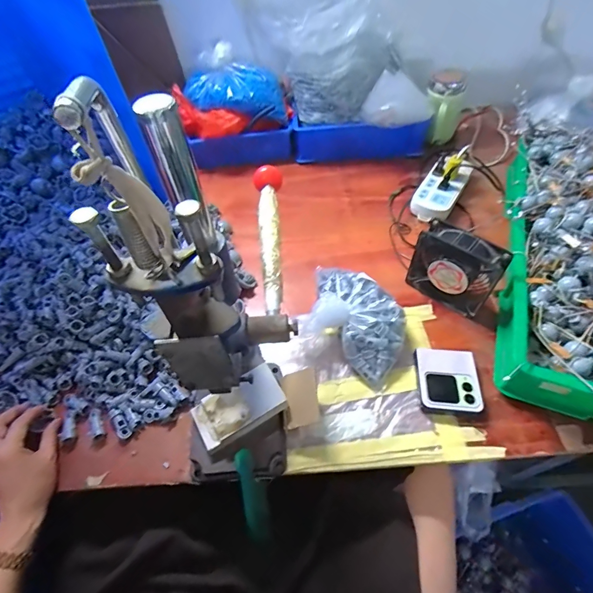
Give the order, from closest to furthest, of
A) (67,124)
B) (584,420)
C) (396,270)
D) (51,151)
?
1. (67,124)
2. (584,420)
3. (396,270)
4. (51,151)

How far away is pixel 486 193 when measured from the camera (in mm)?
752

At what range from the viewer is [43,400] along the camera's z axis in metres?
0.502

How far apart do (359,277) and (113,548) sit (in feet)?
1.660

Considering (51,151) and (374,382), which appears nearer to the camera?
(374,382)

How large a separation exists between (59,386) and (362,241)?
55.2 centimetres

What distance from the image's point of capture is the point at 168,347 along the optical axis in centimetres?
28.6

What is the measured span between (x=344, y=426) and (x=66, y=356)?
1.379 feet

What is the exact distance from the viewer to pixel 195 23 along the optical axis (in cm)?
102.6

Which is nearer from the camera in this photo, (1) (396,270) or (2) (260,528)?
(2) (260,528)

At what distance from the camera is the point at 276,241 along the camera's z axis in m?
0.383

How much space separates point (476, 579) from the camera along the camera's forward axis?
0.818m

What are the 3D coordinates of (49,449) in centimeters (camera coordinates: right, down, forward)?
(-32.2, 20.0, 46.0)

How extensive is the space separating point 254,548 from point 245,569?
0.091 feet

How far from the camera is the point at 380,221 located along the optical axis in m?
0.705

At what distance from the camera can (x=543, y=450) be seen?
1.424ft

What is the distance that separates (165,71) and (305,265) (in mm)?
662

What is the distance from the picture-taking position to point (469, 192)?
765mm

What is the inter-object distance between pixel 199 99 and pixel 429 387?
2.569 ft

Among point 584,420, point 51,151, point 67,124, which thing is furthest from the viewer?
point 51,151

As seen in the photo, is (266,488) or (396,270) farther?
(396,270)

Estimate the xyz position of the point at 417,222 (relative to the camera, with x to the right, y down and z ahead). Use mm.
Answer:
(242, -148, 703)

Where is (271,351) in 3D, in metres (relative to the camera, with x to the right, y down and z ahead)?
(-0.037, 0.082, 0.526)
